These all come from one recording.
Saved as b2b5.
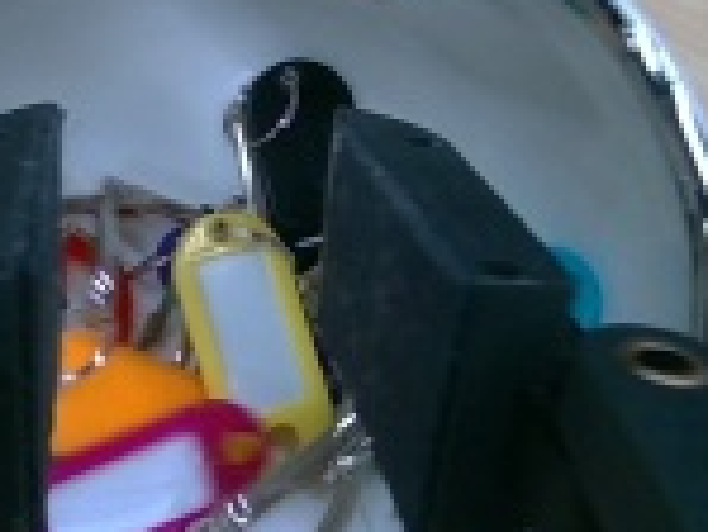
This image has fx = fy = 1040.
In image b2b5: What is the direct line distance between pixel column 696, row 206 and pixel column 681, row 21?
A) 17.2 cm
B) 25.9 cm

A

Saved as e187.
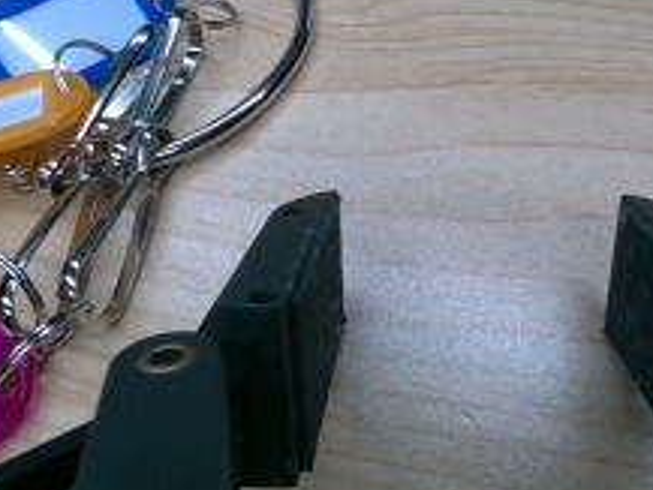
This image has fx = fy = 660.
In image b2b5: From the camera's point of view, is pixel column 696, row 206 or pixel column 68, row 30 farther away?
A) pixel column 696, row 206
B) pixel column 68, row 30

B

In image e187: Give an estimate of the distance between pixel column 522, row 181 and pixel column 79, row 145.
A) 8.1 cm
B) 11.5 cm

A

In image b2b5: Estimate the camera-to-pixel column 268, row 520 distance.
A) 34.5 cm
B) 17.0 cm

B

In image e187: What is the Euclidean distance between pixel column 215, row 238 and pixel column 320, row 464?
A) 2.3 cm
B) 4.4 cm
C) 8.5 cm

B

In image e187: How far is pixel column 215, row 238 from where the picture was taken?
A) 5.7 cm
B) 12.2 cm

B

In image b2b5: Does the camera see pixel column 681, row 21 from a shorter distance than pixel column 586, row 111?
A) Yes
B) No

B

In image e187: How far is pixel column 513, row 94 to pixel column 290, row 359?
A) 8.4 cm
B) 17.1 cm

A

